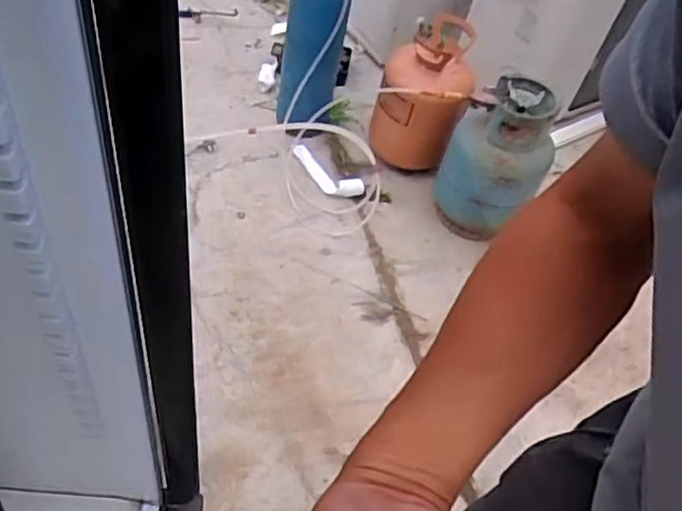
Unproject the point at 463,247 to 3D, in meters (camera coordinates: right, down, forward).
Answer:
(0.312, -0.021, 1.779)

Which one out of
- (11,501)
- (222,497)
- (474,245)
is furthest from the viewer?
(474,245)

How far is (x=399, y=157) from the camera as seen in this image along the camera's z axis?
1939 millimetres

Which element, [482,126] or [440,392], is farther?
[482,126]

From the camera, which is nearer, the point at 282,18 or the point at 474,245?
the point at 474,245

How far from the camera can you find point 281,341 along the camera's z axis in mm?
1585

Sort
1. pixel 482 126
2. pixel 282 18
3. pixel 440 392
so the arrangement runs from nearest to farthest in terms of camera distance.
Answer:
1. pixel 440 392
2. pixel 482 126
3. pixel 282 18

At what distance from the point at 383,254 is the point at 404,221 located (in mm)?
122

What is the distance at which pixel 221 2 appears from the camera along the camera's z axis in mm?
2700

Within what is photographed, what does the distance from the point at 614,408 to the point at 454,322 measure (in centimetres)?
25.0

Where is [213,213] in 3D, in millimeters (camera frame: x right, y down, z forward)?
(-352, -115, 1816)

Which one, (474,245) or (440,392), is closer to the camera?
(440,392)

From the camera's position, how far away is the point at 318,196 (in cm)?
188.1

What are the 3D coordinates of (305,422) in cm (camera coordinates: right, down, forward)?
(-8.0, 36.1, 145.4)

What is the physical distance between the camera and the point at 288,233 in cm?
179.7

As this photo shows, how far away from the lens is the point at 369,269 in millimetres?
1743

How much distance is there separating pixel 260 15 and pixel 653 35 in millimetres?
2365

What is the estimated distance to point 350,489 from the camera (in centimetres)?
41.2

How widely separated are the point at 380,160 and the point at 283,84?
359mm

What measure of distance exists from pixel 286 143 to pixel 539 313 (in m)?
1.572

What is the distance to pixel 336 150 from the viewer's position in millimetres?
2006

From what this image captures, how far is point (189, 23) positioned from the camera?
239.2cm

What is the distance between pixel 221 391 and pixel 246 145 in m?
0.763
